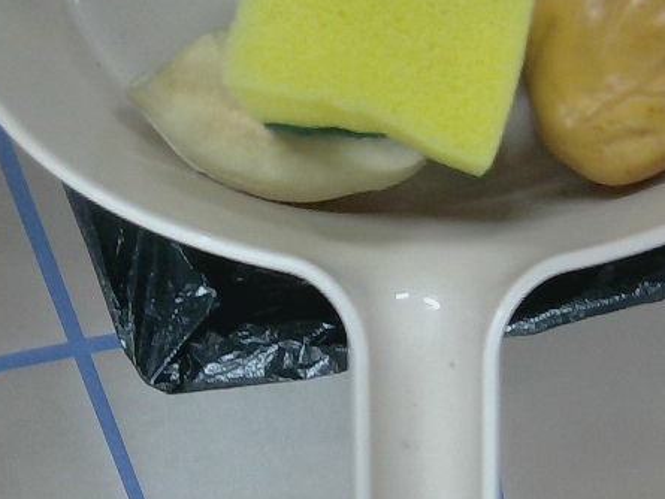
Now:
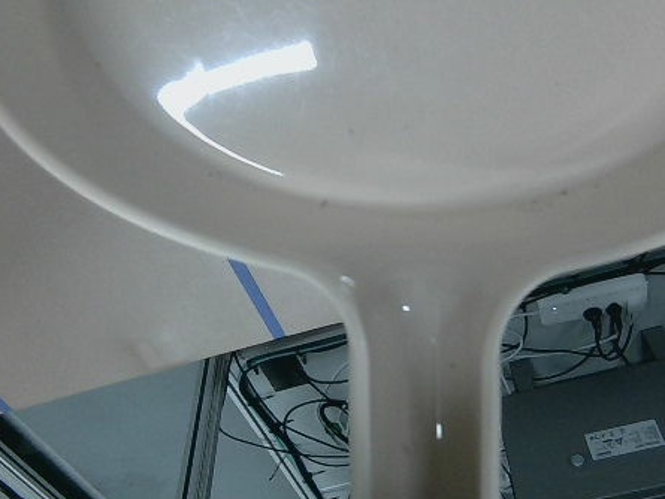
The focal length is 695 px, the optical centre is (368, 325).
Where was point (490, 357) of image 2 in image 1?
moved
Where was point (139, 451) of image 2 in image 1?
out of view
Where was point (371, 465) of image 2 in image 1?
moved
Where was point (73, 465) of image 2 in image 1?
out of view
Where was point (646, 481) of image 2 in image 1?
out of view
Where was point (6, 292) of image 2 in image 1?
out of view
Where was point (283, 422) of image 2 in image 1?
out of view
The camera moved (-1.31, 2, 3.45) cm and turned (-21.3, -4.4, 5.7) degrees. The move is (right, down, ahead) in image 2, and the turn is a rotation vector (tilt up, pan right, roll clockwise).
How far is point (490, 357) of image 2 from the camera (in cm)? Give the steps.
Match in image 1: it moved, so can't triangulate
Depth by eye ≈ 14.3 cm
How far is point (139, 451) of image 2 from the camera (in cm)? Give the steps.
Match in image 1: out of view, so can't triangulate
Depth by eye ≈ 185.1 cm
